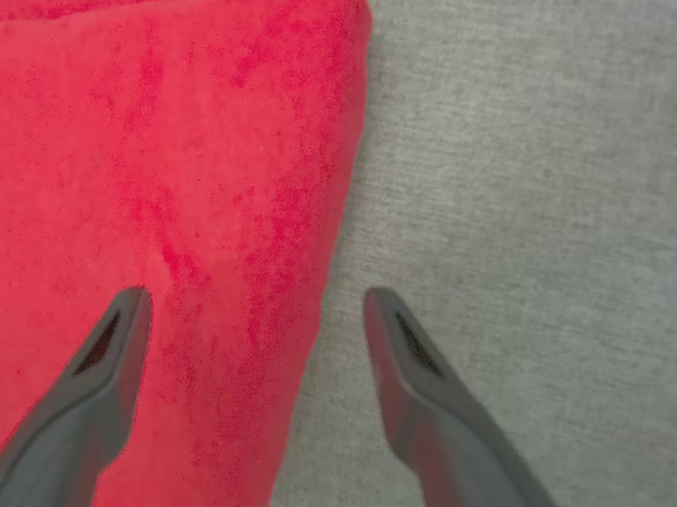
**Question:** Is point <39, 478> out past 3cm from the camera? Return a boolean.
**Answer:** True

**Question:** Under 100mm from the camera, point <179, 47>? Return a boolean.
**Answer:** False

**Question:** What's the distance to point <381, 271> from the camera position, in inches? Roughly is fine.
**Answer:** 6in.

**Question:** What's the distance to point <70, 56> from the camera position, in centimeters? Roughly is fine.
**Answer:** 14cm.

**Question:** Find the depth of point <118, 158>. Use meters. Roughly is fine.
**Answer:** 0.14m.

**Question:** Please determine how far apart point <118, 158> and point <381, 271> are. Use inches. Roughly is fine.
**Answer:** 3in.

